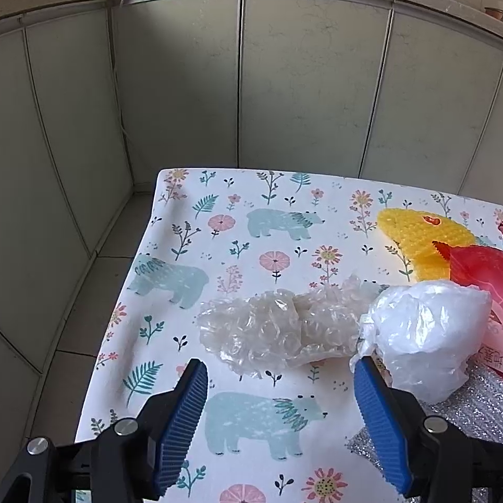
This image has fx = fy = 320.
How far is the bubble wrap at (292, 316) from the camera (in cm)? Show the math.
Real span ≈ 3.8 cm
Opposite edges: (287, 290), (301, 364)
Span in pixels = √((301 − 287)² + (364 − 290)²) = 75 px
Depth = focal length × real span ÷ span in pixels = 320 × 3.8 ÷ 75 = 16.2 cm
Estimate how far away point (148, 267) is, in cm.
21.9
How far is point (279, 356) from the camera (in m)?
0.15
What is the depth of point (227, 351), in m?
0.16
